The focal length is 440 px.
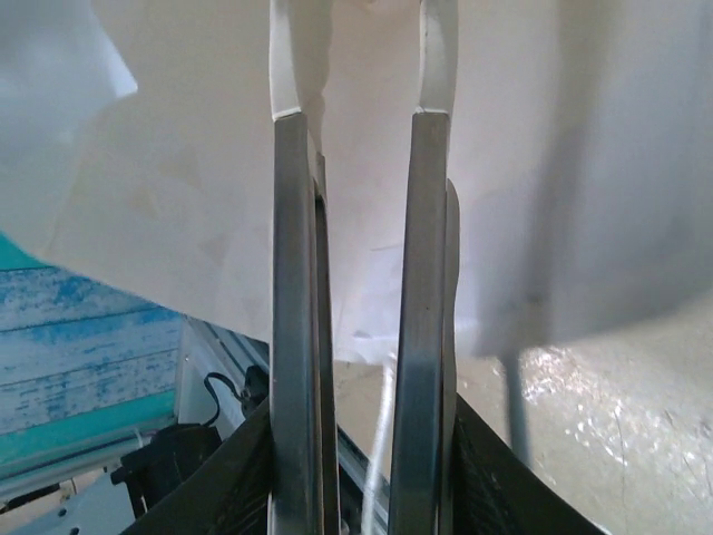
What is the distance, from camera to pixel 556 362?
0.224 meters

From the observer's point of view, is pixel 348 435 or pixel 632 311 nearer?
pixel 632 311

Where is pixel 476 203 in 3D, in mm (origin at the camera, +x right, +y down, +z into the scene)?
(69, -36, 252)

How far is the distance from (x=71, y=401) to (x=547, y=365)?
637 mm

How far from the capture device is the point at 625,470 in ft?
0.666

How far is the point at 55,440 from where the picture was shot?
613 millimetres

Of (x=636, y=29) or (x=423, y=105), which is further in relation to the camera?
(x=636, y=29)

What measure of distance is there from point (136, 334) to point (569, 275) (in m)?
0.591

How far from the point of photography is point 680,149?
0.177 metres

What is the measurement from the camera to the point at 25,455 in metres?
0.593

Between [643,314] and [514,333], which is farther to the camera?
[514,333]

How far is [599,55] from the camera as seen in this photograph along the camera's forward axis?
0.196m

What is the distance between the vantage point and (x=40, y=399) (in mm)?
572

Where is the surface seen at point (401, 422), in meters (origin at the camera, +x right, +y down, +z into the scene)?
(0.008, 0.027, 0.074)

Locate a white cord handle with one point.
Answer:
[381,434]

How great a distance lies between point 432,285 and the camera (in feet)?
0.263

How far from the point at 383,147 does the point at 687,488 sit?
247 millimetres

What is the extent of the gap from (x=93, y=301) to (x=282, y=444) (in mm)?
585
